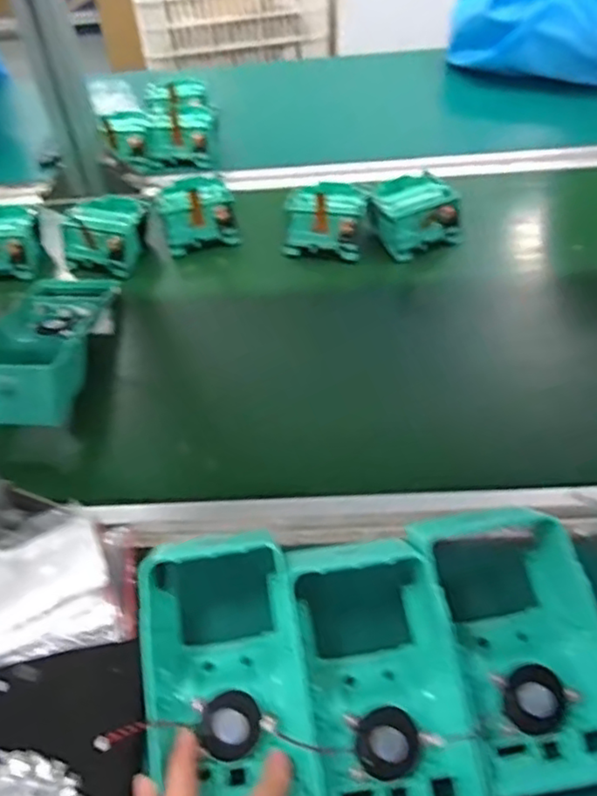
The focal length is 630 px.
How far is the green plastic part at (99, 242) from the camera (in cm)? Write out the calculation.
Endpoints: (62, 234), (144, 234)
Real size ≈ 8.3 cm
Size in the image = 144 - 62 = 82 px
Depth = focal length × real size / size in the image = 630 × 8.3 / 82 = 63.8 cm
